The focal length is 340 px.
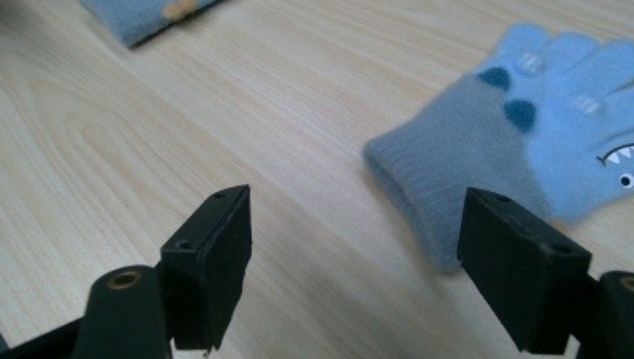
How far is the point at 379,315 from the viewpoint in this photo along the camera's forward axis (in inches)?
4.50

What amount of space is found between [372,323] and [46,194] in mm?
150

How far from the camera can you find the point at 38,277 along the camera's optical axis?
0.134 m

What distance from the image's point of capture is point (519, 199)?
115 mm

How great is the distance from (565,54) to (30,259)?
0.243 meters

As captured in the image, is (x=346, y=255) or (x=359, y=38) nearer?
(x=346, y=255)

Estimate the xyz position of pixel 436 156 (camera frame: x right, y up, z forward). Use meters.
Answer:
(0.043, 0.008, 0.123)

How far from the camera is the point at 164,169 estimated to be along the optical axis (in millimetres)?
153

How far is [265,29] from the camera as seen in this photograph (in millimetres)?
191

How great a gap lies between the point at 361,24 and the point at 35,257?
18.5 centimetres

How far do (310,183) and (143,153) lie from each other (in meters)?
0.080

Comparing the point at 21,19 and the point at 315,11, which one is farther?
the point at 21,19

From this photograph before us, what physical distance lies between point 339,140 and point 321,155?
0.034 feet

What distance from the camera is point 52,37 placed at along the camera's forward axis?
0.682 feet

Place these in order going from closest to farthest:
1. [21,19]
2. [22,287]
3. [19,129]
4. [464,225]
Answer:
[464,225]
[22,287]
[19,129]
[21,19]

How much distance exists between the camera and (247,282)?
0.408 ft

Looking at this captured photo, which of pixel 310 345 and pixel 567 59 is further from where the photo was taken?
pixel 567 59

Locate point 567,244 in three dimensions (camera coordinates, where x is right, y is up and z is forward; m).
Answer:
(0.047, -0.012, 0.063)

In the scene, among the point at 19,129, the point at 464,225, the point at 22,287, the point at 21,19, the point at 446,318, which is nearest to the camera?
the point at 464,225

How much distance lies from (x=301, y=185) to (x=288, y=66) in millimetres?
69

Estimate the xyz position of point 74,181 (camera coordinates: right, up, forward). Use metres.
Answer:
(-0.109, -0.001, 0.154)

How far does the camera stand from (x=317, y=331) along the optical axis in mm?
114

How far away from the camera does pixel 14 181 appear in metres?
0.158
